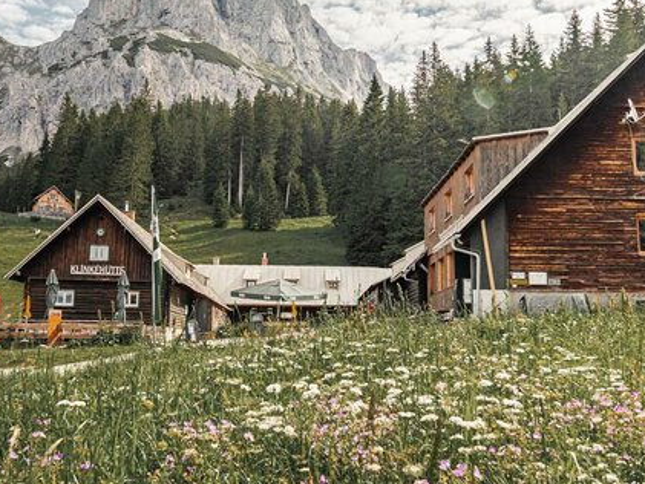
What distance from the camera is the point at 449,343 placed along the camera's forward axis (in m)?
8.84

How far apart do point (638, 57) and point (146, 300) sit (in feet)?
106

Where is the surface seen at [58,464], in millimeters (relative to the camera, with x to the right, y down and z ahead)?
(-1561, 1324, 4441)

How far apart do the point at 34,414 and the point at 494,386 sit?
4018mm

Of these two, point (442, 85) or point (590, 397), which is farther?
point (442, 85)

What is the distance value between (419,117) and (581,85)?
1669 centimetres

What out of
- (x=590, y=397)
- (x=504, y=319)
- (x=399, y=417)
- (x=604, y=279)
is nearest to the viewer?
(x=399, y=417)

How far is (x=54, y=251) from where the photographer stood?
46.2m

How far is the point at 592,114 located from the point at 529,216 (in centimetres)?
437

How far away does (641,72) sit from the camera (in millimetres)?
24788

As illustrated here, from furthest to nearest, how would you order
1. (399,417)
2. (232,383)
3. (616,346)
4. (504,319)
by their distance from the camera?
(504,319) > (616,346) > (232,383) > (399,417)

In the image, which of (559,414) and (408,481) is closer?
(408,481)

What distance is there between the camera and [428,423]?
5.13m

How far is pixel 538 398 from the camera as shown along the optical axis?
555 cm

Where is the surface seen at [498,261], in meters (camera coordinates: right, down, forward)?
(6.41, 0.67, 25.49)

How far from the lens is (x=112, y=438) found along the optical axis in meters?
5.18

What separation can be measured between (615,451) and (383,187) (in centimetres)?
6621

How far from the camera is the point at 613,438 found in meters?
4.46

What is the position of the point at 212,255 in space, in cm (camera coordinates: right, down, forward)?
(-1216, 136, 8100)

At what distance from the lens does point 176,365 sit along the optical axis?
8729mm

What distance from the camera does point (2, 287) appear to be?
57327mm

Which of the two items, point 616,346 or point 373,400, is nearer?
point 373,400

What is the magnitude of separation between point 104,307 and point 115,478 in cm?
4394
